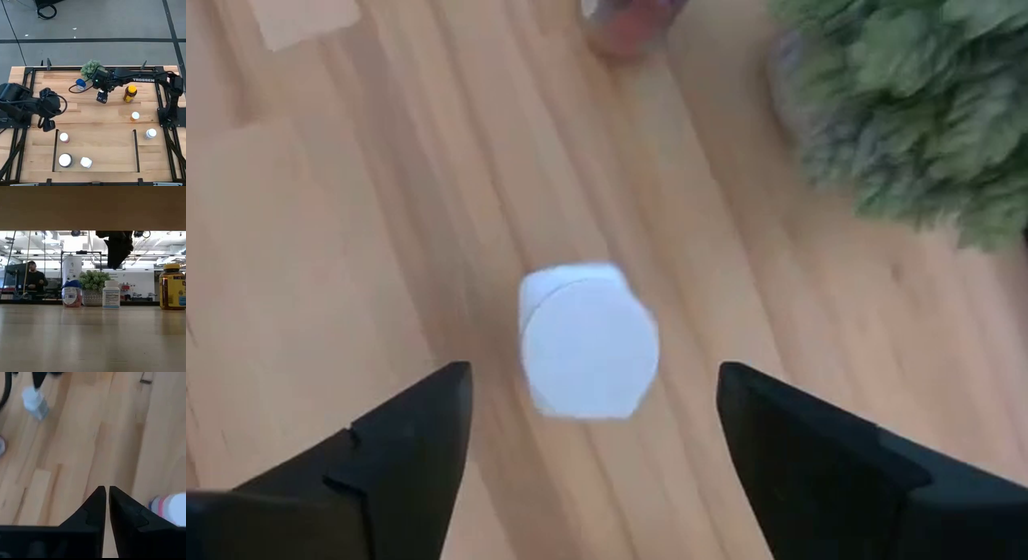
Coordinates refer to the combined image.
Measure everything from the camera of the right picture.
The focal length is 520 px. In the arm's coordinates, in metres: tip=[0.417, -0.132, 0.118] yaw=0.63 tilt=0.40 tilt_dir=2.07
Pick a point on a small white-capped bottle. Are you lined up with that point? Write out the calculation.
Small white-capped bottle: at (589, 340)
Where the gripper would land: (582, 362)
Gap right in the picture: about 0.002 m
Gap up in the picture: about 0.006 m
Picture right, in the arm's axes = (cos(yaw), sin(yaw)) = (cos(0.63), sin(0.63)) = (0.808, 0.589)
Picture up, in the arm's axes = (-sin(yaw), cos(yaw)) = (-0.589, 0.808)
Move = gap right * picture right + gap up * picture up = 0.002 * (0.808, 0.589) + 0.006 * (-0.589, 0.808) = (-0.002, 0.006) m
Target = tip + move = (0.417, -0.132) + (-0.002, 0.006) = (0.415, -0.126) m
Length of the move = sqrt((-0.002)^2 + 0.006^2) = 0.006 m
Lined up (within 0.02 m)? 0.006 < 0.02, so yes
